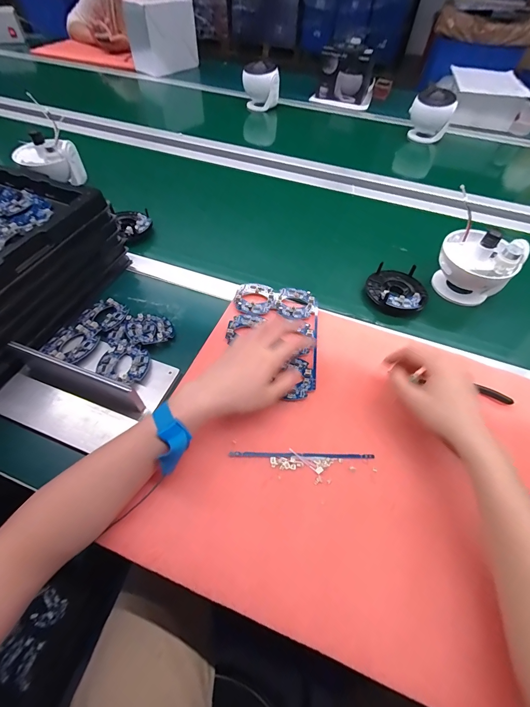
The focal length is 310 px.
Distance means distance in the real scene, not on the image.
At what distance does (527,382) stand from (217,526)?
452 millimetres

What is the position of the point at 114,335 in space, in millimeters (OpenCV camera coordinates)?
(-219, -26, 452)

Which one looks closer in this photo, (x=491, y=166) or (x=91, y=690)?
(x=91, y=690)

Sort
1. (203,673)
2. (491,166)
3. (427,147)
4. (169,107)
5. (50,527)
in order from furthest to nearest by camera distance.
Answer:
(169,107)
(491,166)
(427,147)
(203,673)
(50,527)

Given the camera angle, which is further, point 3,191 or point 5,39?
point 5,39

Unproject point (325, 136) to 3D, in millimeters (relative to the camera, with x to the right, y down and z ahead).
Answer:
(227, -810, 1158)

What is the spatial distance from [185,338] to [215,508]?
0.249 m

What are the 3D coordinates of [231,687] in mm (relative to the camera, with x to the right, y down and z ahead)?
(-51, 497, 462)

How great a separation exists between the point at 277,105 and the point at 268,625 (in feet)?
4.447

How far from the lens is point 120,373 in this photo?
41.1 cm

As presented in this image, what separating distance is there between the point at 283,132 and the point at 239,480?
123.5 cm

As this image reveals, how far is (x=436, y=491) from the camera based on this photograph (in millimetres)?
330

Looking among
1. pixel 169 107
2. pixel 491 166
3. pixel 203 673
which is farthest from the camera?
pixel 169 107

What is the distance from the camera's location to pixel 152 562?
0.301 meters

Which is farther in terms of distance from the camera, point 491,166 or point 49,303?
point 491,166

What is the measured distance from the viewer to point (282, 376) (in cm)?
37.3

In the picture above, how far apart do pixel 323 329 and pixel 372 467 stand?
20.5 centimetres

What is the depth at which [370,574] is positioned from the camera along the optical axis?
0.301 m

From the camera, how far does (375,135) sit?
1138 millimetres

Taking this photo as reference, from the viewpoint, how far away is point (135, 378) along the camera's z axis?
40.9 centimetres

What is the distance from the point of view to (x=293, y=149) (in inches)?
46.44

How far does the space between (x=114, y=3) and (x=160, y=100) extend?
561 millimetres

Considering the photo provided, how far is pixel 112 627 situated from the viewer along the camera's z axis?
45.0 centimetres
